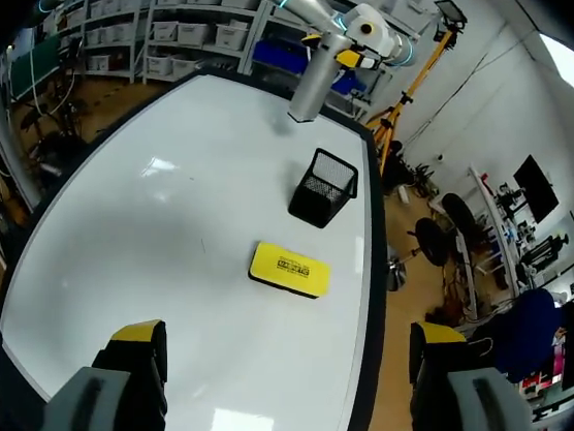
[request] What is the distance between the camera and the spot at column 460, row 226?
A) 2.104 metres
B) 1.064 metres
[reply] B) 1.064 metres
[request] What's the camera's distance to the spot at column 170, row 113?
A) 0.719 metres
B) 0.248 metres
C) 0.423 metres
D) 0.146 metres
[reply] C) 0.423 metres
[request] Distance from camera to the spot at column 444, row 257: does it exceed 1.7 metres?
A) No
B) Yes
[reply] A) No
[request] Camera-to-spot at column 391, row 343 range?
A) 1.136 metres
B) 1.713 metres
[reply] A) 1.136 metres
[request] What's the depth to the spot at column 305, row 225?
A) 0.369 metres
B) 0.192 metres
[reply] A) 0.369 metres
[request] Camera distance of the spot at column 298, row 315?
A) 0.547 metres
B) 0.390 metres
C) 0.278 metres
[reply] C) 0.278 metres
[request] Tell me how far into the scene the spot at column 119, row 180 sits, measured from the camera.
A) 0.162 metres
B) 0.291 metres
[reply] B) 0.291 metres
